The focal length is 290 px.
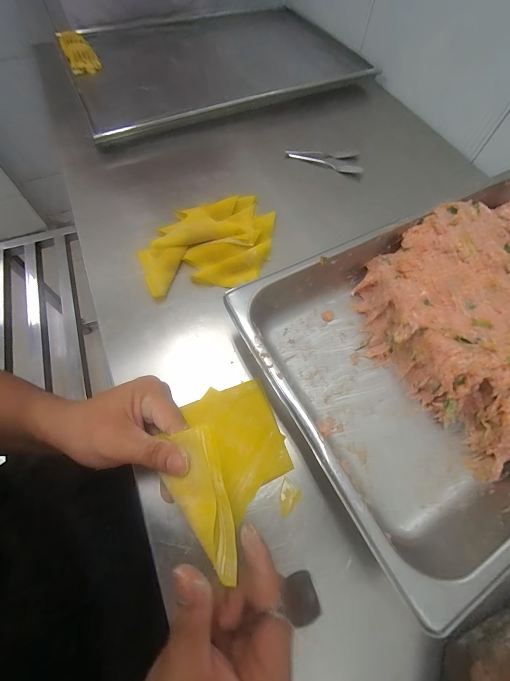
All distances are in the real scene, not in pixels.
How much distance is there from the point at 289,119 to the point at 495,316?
1.759 feet

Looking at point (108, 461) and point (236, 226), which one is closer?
point (108, 461)

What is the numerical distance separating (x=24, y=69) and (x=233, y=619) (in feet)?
4.165

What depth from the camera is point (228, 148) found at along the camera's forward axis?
1.871ft

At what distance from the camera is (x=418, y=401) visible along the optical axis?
1.119 ft

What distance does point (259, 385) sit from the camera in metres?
0.342

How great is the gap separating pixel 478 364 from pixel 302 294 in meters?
0.196

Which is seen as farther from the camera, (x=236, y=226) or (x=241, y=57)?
(x=241, y=57)

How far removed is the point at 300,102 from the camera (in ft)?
1.925

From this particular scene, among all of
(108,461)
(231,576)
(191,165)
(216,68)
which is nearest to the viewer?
(231,576)

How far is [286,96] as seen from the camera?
22.57 inches

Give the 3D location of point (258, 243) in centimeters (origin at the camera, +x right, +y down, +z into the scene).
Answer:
(0.6, -13.6, 41.2)

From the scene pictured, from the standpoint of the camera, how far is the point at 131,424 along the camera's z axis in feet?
0.721

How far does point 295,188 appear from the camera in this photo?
561 millimetres

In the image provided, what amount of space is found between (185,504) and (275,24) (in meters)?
0.993

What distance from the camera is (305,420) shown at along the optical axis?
26.6 centimetres

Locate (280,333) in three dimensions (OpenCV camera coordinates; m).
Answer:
(0.033, -0.008, 0.369)

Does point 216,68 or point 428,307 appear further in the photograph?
point 216,68

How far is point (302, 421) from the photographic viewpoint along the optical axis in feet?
0.874

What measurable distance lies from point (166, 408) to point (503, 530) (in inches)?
11.28

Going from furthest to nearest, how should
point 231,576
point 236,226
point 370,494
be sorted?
point 236,226 → point 370,494 → point 231,576

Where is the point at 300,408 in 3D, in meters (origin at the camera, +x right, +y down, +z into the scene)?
(0.042, 0.062, 0.269)

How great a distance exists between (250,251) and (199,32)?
2.176 feet
